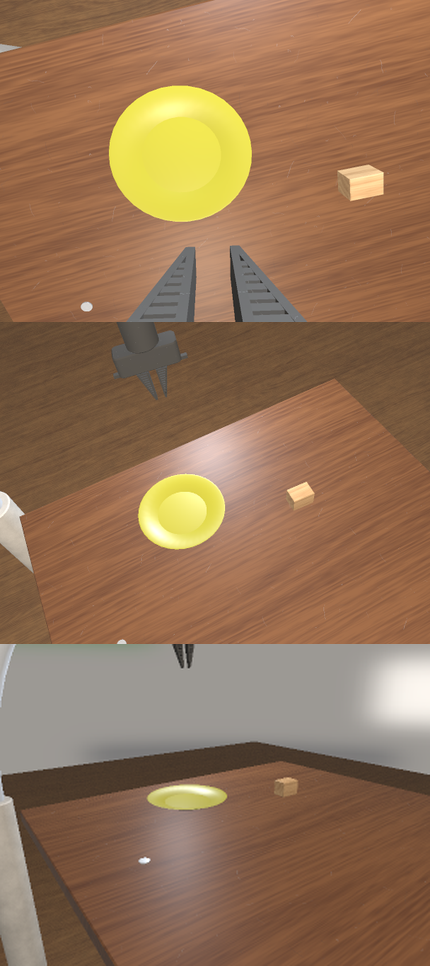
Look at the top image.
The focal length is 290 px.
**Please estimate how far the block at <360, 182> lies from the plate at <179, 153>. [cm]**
25.9 cm

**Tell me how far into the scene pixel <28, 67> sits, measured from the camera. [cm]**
37.0 cm

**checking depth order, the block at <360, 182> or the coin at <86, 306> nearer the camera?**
The block

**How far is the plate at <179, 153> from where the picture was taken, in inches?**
16.3 in

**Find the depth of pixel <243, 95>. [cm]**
40.2 cm

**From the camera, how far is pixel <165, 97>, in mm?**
381 mm

